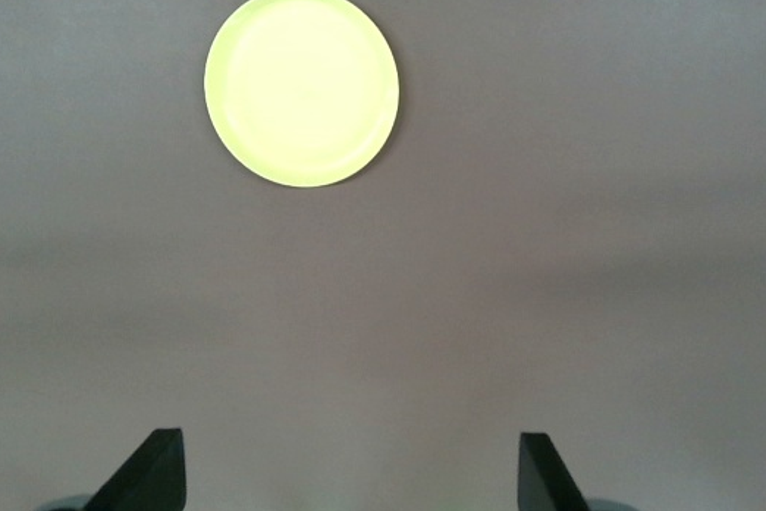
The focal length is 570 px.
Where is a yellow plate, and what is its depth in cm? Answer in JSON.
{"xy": [301, 77], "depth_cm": 55.5}
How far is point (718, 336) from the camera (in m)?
0.632
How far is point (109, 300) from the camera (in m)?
0.622
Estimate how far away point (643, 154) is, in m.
0.576
